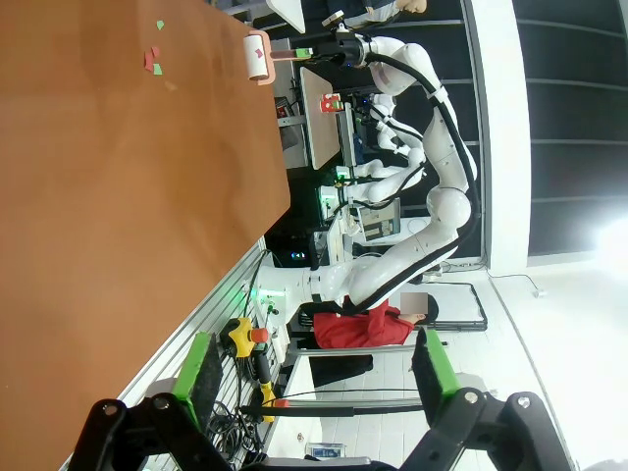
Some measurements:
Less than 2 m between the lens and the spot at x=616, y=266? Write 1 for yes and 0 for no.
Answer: 0
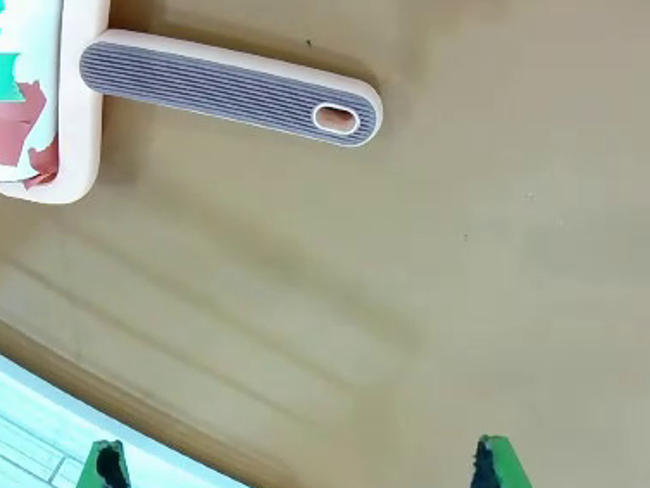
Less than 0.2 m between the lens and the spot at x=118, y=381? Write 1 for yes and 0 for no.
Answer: 0
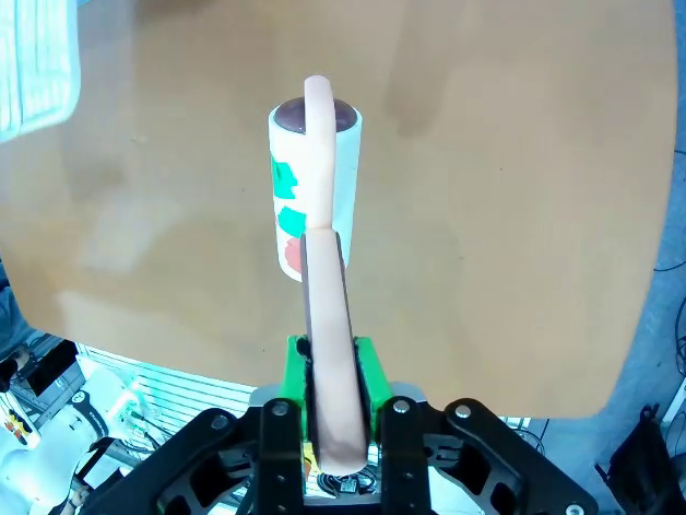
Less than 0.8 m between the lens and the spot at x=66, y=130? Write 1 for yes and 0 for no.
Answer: 1
